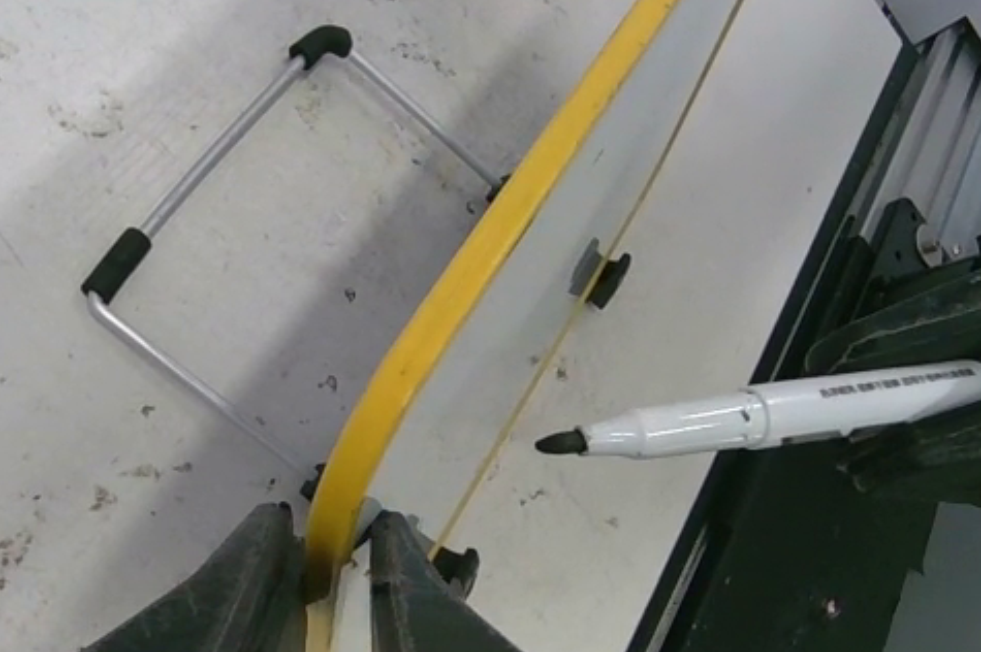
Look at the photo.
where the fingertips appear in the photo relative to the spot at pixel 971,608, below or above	Above.
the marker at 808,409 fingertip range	0.08 m.
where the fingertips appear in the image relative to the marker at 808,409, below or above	Below.
